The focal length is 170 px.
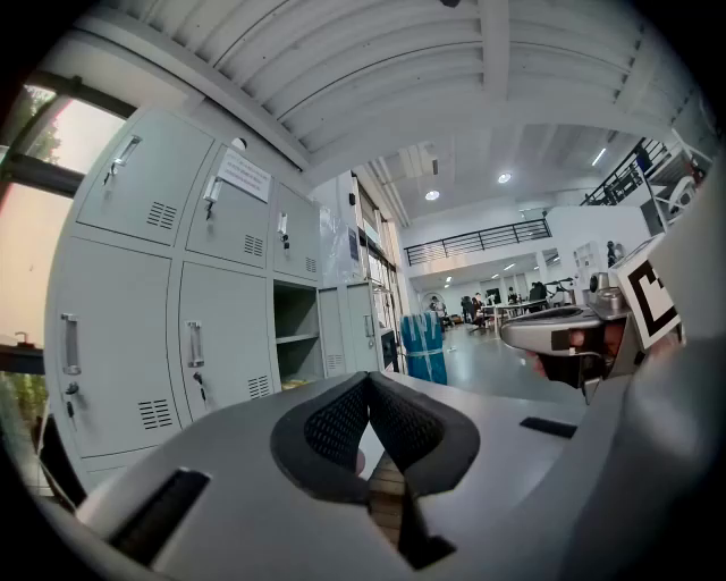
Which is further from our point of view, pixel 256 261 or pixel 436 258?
pixel 436 258

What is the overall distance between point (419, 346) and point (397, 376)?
167.3 centimetres

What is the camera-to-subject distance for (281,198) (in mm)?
630

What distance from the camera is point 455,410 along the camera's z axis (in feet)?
0.197

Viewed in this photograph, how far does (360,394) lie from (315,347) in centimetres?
76.3

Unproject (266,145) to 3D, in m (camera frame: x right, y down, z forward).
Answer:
(-0.819, -1.197, 1.053)

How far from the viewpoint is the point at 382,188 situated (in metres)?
4.991

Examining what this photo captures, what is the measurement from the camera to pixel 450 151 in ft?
12.091

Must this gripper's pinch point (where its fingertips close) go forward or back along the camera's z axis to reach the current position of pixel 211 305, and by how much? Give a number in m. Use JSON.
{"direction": "forward", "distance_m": 0.237}

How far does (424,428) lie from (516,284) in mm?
7020

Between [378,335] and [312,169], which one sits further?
[312,169]

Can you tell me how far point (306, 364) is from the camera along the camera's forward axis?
31.55 inches

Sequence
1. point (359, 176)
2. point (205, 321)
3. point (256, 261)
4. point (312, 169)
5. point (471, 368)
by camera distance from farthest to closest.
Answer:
point (359, 176)
point (471, 368)
point (312, 169)
point (256, 261)
point (205, 321)

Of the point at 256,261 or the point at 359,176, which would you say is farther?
the point at 359,176

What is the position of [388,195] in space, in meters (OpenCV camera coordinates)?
(0.798, -3.161, 5.300)

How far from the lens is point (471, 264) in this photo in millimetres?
5476

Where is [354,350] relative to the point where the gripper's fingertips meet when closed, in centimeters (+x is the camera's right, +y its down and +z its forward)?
(-5.2, 20.6, 59.8)

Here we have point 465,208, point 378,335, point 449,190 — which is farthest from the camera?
point 465,208

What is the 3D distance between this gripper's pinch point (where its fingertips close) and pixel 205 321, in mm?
451

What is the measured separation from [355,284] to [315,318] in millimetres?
263

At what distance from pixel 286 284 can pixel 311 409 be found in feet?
2.037

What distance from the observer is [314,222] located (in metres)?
0.830

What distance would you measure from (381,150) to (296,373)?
1.810 metres

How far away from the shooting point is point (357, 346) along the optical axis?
2.327 feet

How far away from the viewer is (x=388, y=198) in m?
5.393

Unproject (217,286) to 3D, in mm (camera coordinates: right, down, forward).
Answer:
(-387, -8, 368)

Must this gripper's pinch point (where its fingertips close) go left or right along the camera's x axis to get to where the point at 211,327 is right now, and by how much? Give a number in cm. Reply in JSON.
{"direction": "left", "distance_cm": 38.7}
